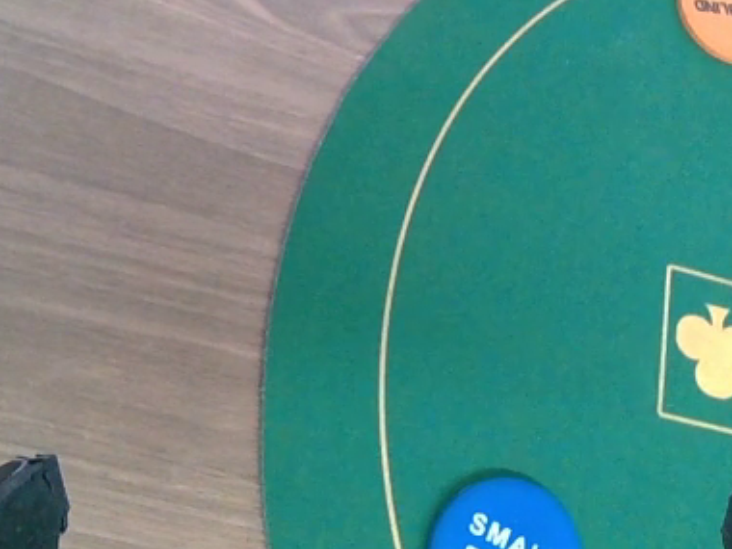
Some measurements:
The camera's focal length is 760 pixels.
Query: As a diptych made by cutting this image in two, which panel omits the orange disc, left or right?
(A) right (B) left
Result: (B)
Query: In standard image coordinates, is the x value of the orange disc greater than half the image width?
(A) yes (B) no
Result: (A)
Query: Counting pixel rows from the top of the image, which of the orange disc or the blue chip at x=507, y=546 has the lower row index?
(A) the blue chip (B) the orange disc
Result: (B)
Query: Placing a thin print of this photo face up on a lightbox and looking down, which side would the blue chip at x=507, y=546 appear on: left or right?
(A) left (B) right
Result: (B)
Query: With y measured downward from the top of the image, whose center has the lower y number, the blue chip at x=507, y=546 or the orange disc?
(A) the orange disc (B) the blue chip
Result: (A)
